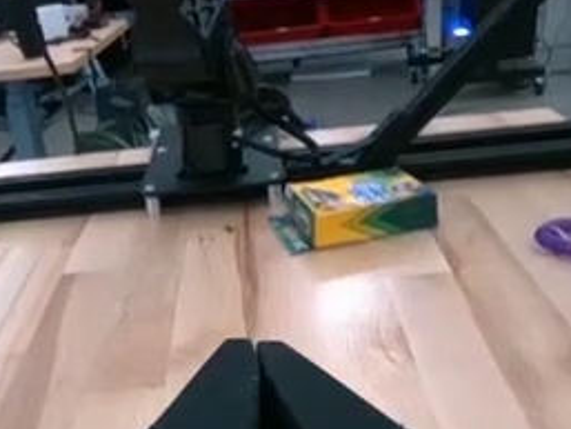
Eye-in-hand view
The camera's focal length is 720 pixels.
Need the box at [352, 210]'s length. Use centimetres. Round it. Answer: 11
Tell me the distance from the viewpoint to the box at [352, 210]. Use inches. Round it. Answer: 21
